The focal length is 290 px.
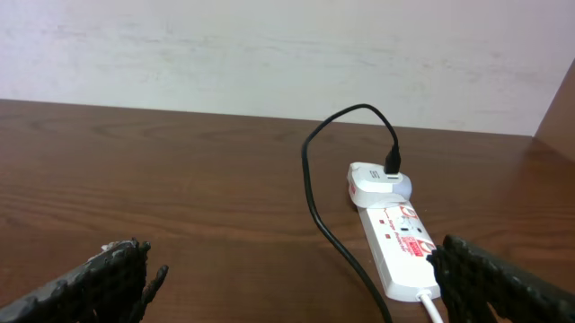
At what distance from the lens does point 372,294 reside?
26.7cm

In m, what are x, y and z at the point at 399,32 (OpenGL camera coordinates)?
(0.211, 0.236, -0.535)

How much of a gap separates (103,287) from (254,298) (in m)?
0.209

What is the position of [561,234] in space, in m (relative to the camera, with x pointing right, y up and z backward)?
(0.342, -0.092, -0.357)

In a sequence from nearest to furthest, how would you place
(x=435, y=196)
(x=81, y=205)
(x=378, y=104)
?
1. (x=81, y=205)
2. (x=435, y=196)
3. (x=378, y=104)

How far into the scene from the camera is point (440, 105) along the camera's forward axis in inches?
23.80

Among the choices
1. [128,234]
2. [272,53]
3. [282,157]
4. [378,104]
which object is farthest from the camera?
[378,104]

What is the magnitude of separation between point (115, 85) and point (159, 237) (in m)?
0.413

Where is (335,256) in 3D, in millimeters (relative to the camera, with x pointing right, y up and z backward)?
(53, -100, -304)

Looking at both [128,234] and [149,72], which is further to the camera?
[149,72]

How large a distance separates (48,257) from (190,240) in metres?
0.135

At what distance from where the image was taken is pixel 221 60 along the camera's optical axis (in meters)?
0.565

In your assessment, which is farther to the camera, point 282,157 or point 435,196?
point 282,157

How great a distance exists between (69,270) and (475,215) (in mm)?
466

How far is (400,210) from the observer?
34.2 cm

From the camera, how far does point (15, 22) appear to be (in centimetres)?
52.8

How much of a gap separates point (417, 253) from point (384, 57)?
1.322ft

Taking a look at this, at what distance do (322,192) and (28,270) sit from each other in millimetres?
325

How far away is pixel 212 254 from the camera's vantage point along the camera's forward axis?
0.979 ft

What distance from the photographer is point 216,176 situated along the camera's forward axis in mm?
417

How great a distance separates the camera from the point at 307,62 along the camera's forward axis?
566 mm

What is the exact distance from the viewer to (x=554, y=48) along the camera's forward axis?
53.9cm

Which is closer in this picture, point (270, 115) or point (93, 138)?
point (93, 138)
